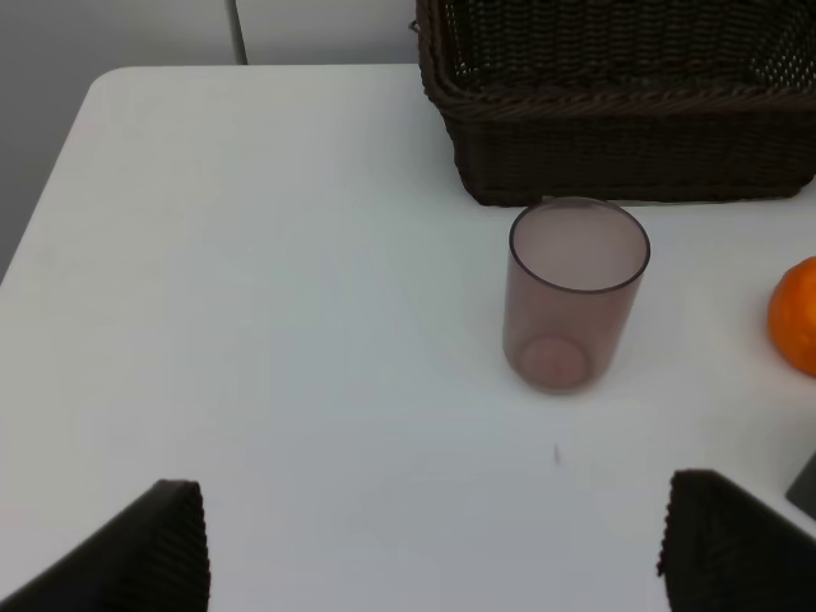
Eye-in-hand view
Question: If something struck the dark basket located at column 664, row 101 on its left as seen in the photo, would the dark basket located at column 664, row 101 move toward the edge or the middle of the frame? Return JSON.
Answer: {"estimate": "the edge"}

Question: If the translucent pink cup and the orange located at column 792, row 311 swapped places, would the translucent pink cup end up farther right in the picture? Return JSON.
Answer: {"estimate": "yes"}

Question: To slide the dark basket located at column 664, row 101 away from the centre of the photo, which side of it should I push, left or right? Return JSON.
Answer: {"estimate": "left"}

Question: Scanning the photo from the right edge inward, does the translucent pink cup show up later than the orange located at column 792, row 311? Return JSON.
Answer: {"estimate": "yes"}

